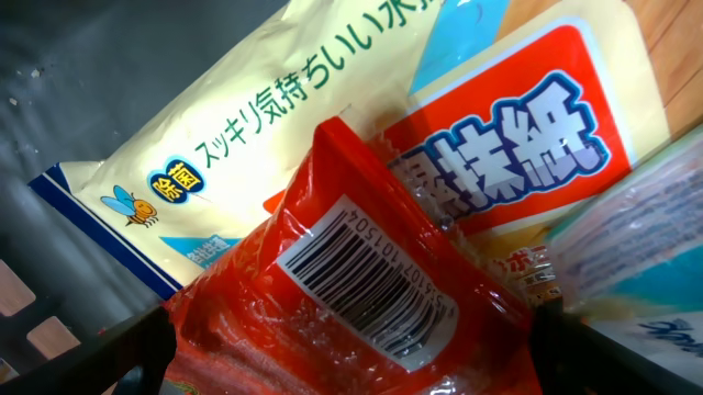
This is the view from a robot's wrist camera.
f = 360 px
- Right or left: which way to slide the gripper toward the red bag at pixel <399, 338>?
- Right.
